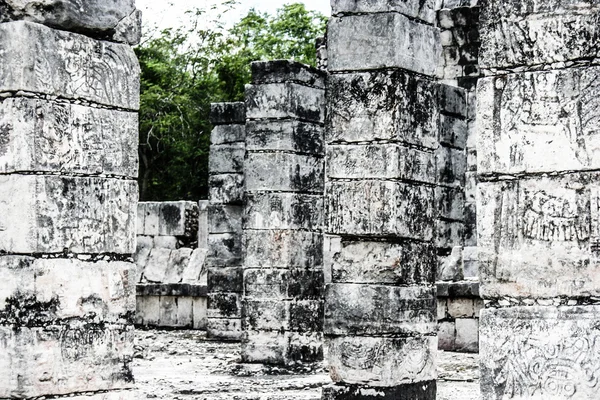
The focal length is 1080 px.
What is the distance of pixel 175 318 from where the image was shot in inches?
656

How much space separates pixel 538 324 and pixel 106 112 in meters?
2.93

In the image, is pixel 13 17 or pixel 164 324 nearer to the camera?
pixel 13 17

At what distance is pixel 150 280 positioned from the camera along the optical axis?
1697cm

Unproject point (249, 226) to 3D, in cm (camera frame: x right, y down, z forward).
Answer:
(-57, 30, 1223)

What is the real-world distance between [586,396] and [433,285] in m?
4.51

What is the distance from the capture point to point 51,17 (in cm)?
613

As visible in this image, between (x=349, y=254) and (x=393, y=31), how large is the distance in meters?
1.83

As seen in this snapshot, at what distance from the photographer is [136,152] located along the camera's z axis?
6.54 meters

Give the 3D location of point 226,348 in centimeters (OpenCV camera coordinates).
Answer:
(-95, 192, 1394)

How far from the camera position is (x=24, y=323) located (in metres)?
5.91

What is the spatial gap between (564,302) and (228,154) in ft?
35.1

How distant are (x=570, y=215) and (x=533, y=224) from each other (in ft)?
0.55

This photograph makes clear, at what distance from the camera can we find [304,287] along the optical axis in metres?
12.1

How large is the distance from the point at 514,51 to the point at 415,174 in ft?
13.1

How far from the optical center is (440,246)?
13.7 meters

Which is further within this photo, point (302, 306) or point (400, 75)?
point (302, 306)

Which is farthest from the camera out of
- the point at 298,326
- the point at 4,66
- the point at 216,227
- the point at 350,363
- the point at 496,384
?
the point at 216,227

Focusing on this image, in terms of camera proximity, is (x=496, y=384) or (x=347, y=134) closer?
(x=496, y=384)

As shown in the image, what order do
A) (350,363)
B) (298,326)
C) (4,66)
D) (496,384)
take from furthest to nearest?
(298,326) → (350,363) → (4,66) → (496,384)

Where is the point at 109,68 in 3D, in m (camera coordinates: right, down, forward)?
(-1.13, -0.78, 6.39)

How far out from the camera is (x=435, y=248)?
911 centimetres

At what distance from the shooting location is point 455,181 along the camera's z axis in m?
13.9
